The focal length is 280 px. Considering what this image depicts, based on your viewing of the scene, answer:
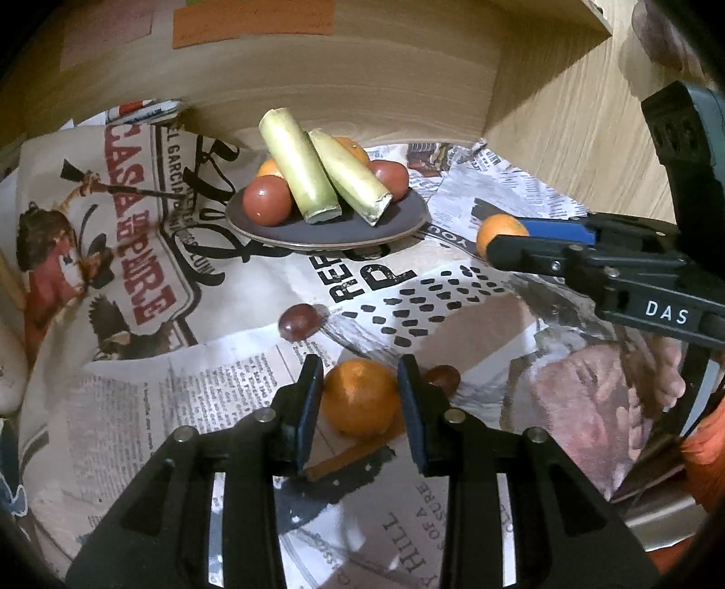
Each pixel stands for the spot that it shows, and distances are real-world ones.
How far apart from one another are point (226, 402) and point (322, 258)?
134 mm

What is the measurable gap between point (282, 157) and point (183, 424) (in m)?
0.209

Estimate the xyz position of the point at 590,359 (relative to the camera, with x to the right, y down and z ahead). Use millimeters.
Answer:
(172, 51, 153)

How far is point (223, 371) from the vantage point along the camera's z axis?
0.463 ft

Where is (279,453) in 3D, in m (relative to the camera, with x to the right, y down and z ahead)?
(-0.023, 0.044, 0.065)

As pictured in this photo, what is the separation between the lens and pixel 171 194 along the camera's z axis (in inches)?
8.40

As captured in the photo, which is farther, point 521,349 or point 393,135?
point 393,135

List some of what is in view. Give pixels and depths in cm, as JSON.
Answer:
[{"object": "dark plate", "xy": [317, 234], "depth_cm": 23.0}]

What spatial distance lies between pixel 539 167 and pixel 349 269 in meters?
0.386

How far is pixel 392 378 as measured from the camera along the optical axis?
0.119 meters

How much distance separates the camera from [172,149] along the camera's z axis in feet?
0.629

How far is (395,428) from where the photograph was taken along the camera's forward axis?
0.126m

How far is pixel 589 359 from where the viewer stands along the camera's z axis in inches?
6.06

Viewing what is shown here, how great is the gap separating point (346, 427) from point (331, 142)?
233mm

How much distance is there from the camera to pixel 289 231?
23.0 cm

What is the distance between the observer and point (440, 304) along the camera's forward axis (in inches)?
7.69

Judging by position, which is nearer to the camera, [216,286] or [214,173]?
[216,286]

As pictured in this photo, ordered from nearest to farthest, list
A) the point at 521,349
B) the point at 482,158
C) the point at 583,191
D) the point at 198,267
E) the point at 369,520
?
the point at 369,520
the point at 521,349
the point at 198,267
the point at 583,191
the point at 482,158
